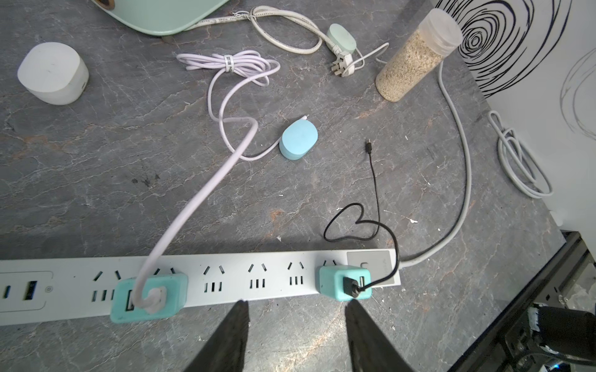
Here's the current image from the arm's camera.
- fingertips—the power strip distance (cm)? Format: JSON
- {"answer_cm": 13.4}
- With depth held fixed, what translation aligns the gripper with the white puck (cm)? Format: JSON Use signs: + is right and down.
- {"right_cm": -24.5, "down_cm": -8.8}
- You're looking through the wrist camera. How would you move to aim straight at the blue headset case at <298, 141> (cm)? Format: JSON Positive means right and down.
- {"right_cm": 0.2, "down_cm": -1.2}
- left or right to line up w/ the mint-green case at <341, 38>? Format: JSON
- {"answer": "right"}
- Please say if the teal adapter is on the left or right of the tool. Format: JSON
- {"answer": "left"}
- How far ahead of the fingertips, along the gripper's axis, is the teal adapter (cm)? Format: JSON
- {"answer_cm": 4.4}
